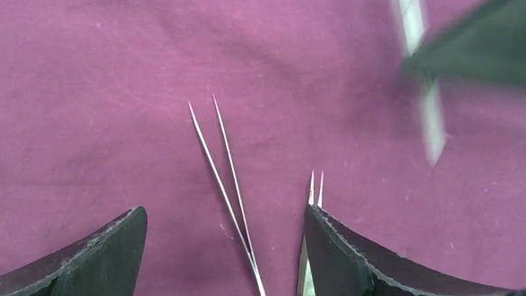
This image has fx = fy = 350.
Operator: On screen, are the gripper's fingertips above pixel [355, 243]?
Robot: yes
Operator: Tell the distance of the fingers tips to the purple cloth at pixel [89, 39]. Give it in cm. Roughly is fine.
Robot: roughly 13 cm
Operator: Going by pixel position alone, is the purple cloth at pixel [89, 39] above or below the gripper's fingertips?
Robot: above
